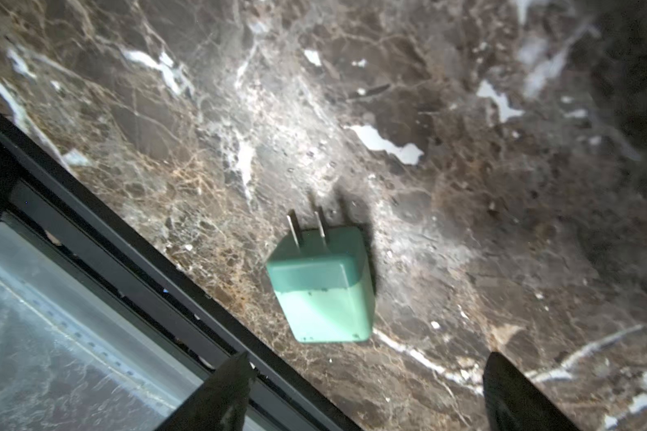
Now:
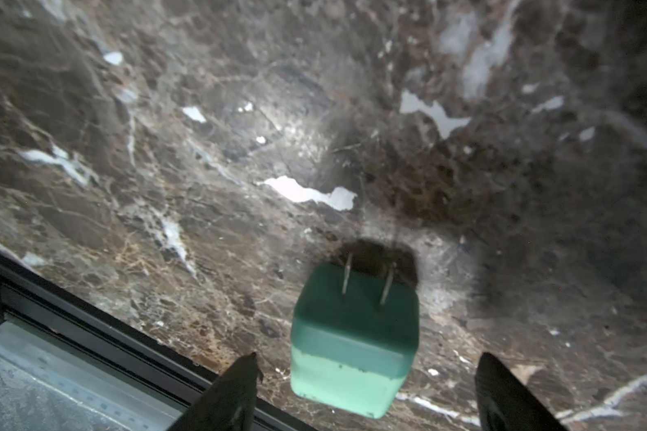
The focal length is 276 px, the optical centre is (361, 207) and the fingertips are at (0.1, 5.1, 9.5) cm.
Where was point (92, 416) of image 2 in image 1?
[61, 345]
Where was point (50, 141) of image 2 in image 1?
[162, 47]
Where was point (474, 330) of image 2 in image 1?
[479, 287]
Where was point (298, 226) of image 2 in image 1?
[365, 171]
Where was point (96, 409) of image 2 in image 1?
[70, 336]
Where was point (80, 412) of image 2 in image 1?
[45, 340]
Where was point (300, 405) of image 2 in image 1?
[300, 352]
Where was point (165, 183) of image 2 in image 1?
[259, 110]
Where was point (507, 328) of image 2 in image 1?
[505, 288]
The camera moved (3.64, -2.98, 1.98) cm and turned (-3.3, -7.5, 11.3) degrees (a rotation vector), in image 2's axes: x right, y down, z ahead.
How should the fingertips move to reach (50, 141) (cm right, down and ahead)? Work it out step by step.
Match in image 1: (162, 47)
Lens distortion: small
Without the rotation = (162, 47) rotated by (3.3, 7.5, -11.3) degrees = (181, 77)
Shift in x = 181 − 50 = 131 px
Pixels from centre = 181 − 361 = -180 px
Depth = (focal length × move right − pixels from centre × move ahead) ÷ shift = (276 × 3.64 − (-180) × 1.98) ÷ 131 = (1004.64 − (-356.4)) ÷ 131 = 1361.04 ÷ 131 = 10.4 cm
Right of the camera = (x − centre x) × depth ÷ focal length = (50 − 361) × 10.4 ÷ 276 = -11.7 cm
Down from the camera = (y − centre y) × depth ÷ focal length = (141 − 207) × 10.4 ÷ 276 = -2.5 cm
Offset = (right, down, depth) − fingertips = (-11.7, -2.5, 10.4) − (0.1, 5.1, 9.5) = (-11.8, -7.6, 0.9) cm
Is that point where the fingertips would close? no
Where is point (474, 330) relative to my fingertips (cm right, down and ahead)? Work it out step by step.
Match in image 1: (479, 287)
Lens distortion: small
Without the rotation = (479, 287) rotated by (3.3, 7.5, -11.3) degrees = (535, 246)
Shift in y = 246 − 330 = -84 px
Pixels from centre = 246 − 207 = 39 px
Depth = (focal length × move down − pixels from centre × move ahead) ÷ shift = (276 × (-2.98) − 39 × 1.98) ÷ (-84) = (-822.48 − 77.22) ÷ (-84) = -899.7 ÷ (-84) = 10.7 cm
Right of the camera ≈ 4.4 cm
Down from the camera ≈ 4.4 cm
Offset = (right, down, depth) − fingertips = (4.4, 4.4, 10.7) − (0.1, 5.1, 9.5) = (4.3, -0.7, 1.2) cm
Is that point where the fingertips would close? maybe
